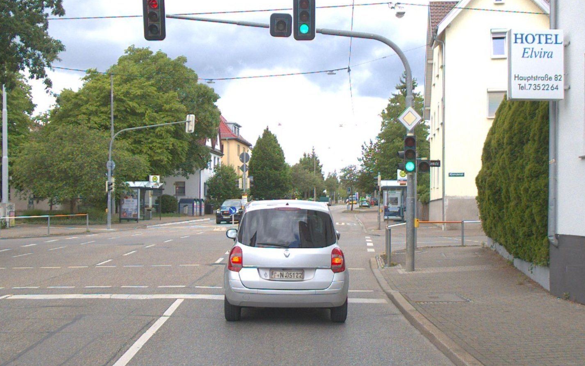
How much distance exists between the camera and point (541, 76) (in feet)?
32.8

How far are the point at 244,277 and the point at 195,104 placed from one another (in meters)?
55.9

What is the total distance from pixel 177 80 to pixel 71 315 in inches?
2136

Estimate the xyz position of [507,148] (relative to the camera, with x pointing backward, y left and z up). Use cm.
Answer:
(-1259, -407, 63)

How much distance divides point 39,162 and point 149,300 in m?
35.9

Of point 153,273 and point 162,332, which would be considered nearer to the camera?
point 162,332

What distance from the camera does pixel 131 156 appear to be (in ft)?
155

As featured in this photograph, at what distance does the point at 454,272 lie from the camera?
47.4ft

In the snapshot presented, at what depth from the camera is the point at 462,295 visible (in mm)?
10879

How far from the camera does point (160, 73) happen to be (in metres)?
62.4

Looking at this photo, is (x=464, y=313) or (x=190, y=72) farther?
(x=190, y=72)

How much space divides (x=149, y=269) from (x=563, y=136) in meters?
9.55

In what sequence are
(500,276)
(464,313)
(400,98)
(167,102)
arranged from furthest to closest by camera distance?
(400,98)
(167,102)
(500,276)
(464,313)

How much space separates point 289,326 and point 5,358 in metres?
3.36

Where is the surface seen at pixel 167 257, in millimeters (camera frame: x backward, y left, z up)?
(-19078, 3594, -2030)

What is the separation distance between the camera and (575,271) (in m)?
9.92

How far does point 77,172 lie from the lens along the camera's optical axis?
41615 mm

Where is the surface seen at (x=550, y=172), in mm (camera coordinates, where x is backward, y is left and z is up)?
(-10757, -4167, 163)

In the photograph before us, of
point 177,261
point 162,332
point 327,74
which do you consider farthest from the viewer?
point 327,74

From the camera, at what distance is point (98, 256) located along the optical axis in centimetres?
1997

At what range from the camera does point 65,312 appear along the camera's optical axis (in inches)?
370

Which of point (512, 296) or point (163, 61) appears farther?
point (163, 61)

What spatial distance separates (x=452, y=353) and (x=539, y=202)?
201 inches
